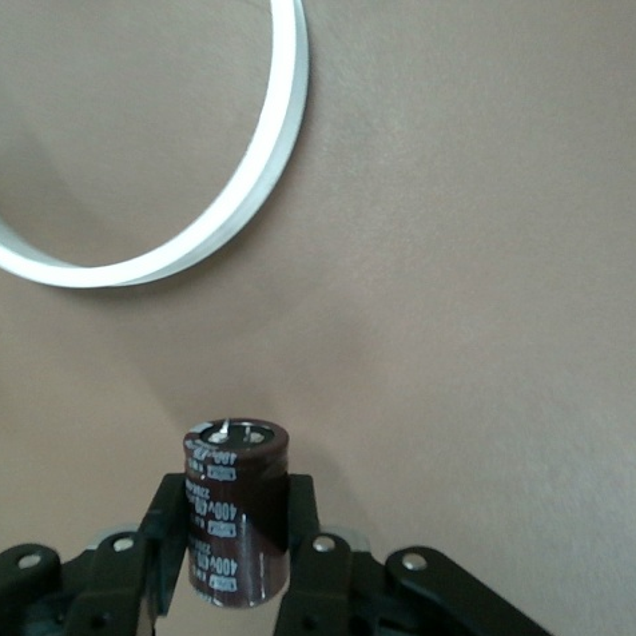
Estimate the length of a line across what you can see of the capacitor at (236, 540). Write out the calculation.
Actual span ≈ 5.1 cm
Opposite edges: (236, 418), (236, 607)
Span in the image = 607 - 418 = 189 px
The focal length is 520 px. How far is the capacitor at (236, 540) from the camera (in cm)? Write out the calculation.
Distance from the camera = focal length * actual span / span in the image = 520 * 5.1 / 189 = 14.0 cm
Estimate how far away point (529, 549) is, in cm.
18.8
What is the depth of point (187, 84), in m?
0.201
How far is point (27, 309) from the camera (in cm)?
22.7
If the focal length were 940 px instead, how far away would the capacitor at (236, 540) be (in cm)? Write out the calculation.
Distance from the camera = focal length * actual span / span in the image = 940 * 5.1 / 189 = 25.4 cm
